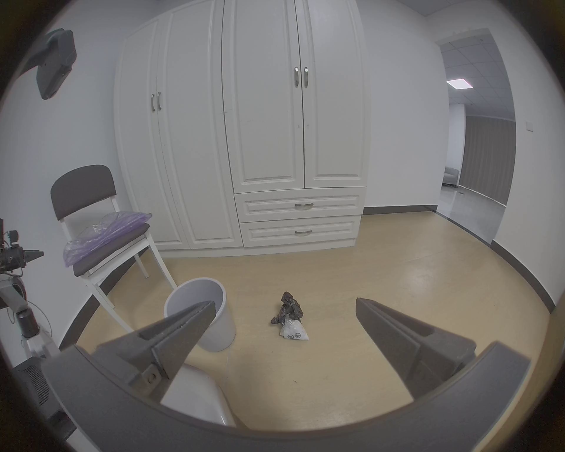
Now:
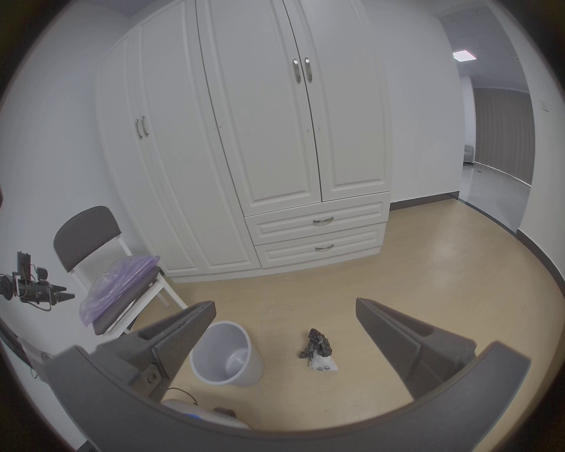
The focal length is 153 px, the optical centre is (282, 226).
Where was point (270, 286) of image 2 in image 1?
[249, 264]
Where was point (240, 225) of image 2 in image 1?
[229, 202]
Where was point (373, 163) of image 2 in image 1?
[351, 160]
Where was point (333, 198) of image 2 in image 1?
[314, 186]
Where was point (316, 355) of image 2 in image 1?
[287, 319]
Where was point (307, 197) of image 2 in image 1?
[291, 183]
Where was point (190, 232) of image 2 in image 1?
[182, 204]
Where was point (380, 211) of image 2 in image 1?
[355, 204]
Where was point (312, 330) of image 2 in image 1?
[285, 293]
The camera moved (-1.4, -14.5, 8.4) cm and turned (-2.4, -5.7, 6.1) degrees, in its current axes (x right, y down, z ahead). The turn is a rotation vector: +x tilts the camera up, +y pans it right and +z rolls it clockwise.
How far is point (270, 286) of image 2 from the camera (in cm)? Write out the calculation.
Match in image 1: (249, 264)
Lens distortion: small
With the camera's turn undone = (249, 264) rotated by (2.4, 5.7, -6.1) degrees = (269, 259)
Parallax in y = 259 - 286 = -27 px
Pixels from centre = 259 - 226 = 33 px
Depth = (focal length · move down - pixels from centre · move ahead) / parallax = (153 · (-14.5) - 33 · 8.4) / (-27) = (-2218.5 - 277.2) / (-27) = -2495.7 / (-27) = 92.4 cm
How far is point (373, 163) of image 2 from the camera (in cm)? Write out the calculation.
Match in image 1: (351, 160)
Lens distortion: too large to triangulate
Estimated depth ≈ 64.4 cm
